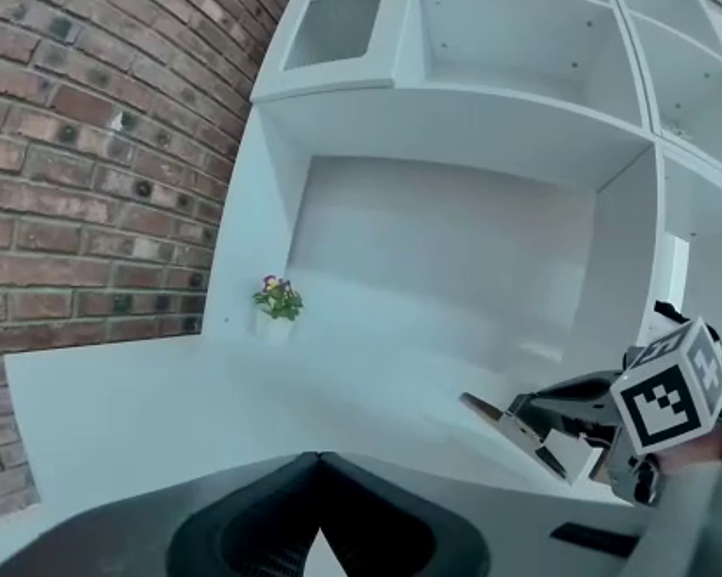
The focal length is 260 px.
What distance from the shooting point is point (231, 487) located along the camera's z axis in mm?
62

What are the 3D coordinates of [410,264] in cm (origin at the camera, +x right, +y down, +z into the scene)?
(12.7, -6.3, 68.5)

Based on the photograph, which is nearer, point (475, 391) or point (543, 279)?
point (475, 391)

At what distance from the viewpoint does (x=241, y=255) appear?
0.532 metres

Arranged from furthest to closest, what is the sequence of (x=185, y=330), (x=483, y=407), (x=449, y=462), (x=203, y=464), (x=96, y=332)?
(x=185, y=330) > (x=96, y=332) > (x=483, y=407) > (x=449, y=462) > (x=203, y=464)

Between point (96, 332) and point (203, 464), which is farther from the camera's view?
point (96, 332)

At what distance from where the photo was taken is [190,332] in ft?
1.915

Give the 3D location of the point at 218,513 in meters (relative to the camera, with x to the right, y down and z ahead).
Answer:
(-0.036, 0.060, 0.048)

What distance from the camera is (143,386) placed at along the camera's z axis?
0.234 metres

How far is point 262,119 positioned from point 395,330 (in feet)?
1.906

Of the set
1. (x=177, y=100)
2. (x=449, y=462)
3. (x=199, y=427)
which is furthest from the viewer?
(x=177, y=100)

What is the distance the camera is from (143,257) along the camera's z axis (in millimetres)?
430

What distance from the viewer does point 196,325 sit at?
59.7cm

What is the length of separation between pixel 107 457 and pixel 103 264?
40.4 cm

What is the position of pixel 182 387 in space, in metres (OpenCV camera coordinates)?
(-0.220, 0.121, 0.265)

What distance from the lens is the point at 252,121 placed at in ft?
1.549

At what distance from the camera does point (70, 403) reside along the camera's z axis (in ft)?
0.485

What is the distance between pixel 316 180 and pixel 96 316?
676mm

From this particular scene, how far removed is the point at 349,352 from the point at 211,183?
52.9 cm

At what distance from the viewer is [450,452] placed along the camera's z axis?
0.299m

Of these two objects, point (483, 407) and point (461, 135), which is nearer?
point (483, 407)

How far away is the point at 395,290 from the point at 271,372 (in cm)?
39.7

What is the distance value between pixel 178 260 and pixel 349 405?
491 mm
